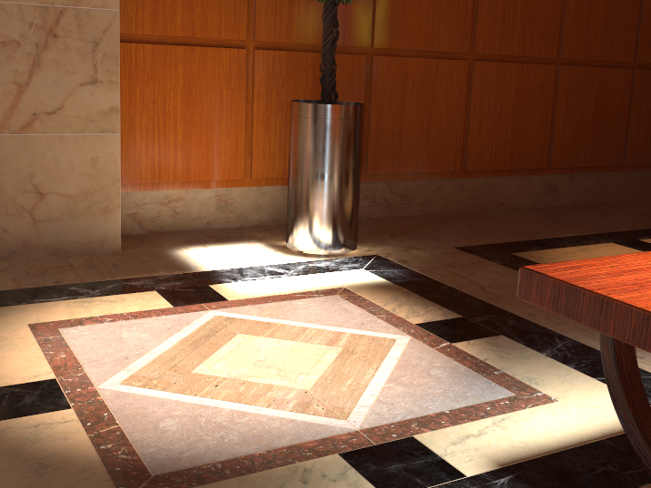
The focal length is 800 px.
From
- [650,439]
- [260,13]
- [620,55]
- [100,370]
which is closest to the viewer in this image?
[650,439]

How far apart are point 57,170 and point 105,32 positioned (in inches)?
27.6

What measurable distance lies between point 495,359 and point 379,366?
42cm

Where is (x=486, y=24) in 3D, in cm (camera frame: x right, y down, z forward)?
(108, -147, 532)

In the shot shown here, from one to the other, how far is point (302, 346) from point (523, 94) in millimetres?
3390

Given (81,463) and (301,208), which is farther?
(301,208)

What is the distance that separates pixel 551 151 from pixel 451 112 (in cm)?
100

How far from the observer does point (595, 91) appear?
5.92 m

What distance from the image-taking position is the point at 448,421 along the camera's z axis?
7.68 ft

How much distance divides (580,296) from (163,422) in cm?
119

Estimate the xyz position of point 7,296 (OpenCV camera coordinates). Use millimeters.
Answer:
(-1294, 211, 3338)

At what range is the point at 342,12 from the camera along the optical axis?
4787mm

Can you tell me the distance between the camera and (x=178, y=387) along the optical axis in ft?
8.22

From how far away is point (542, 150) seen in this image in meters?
5.80

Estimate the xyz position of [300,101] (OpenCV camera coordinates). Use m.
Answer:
(-0.13, -0.78, 4.37)

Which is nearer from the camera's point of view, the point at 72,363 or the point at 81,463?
the point at 81,463

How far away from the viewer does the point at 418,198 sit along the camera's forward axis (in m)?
5.40

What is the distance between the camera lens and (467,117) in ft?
17.8

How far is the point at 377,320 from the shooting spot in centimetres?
321

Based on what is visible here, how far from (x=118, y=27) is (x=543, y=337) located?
2.45 meters

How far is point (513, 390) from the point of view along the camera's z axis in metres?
2.58

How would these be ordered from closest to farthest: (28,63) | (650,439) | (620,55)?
(650,439) < (28,63) < (620,55)

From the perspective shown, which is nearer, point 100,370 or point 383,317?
point 100,370
